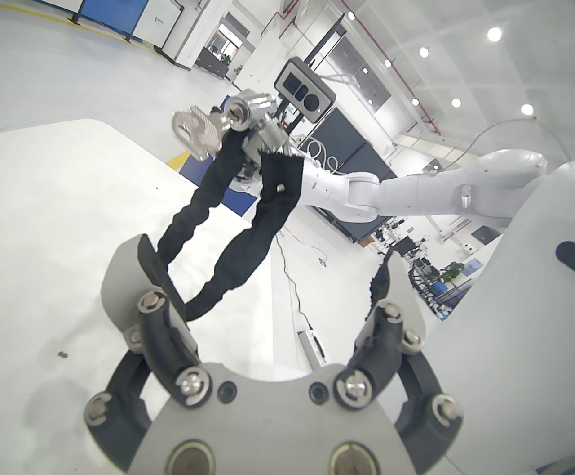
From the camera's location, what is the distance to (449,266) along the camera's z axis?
16.188ft

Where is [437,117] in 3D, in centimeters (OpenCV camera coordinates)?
(431.7, -329.0, 542.2)

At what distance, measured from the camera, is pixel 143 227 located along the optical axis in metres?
0.398

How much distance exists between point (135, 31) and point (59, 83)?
3.333 meters

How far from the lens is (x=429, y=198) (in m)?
0.436

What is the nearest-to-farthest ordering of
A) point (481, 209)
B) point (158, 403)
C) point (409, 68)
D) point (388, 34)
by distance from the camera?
1. point (158, 403)
2. point (481, 209)
3. point (388, 34)
4. point (409, 68)

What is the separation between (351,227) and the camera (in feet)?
15.963

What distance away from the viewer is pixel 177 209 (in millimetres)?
506

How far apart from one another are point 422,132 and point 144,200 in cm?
775.2

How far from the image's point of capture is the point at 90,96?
1695mm

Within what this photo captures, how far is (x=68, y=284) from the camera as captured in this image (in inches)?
9.91

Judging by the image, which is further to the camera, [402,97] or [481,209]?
[402,97]

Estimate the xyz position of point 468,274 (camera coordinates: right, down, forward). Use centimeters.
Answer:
(434.4, 74.7, 459.4)

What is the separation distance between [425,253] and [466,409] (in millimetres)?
6369

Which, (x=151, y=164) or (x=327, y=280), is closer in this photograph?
(x=151, y=164)

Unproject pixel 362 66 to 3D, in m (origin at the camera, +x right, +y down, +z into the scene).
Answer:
(2.304, -4.574, 5.380)

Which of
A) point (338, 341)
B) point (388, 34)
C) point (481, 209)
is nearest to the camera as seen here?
point (481, 209)

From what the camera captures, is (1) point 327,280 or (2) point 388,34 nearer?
(1) point 327,280

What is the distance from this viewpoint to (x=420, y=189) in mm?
443

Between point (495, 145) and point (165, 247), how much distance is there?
701.7cm

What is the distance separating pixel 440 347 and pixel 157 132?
8.506ft

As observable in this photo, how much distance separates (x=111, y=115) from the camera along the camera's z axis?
1.729 meters

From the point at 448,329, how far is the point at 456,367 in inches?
2.35
